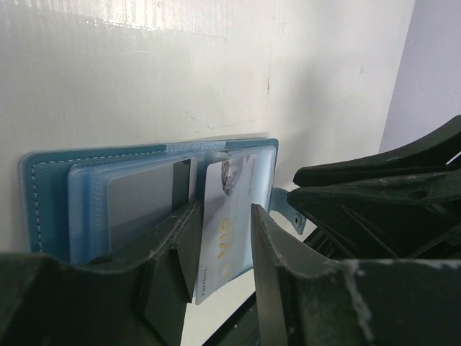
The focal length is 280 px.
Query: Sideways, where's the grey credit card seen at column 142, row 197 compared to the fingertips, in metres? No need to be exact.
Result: Left 0.03 metres
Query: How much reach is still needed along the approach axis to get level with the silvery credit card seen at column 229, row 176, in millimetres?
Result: 22 millimetres
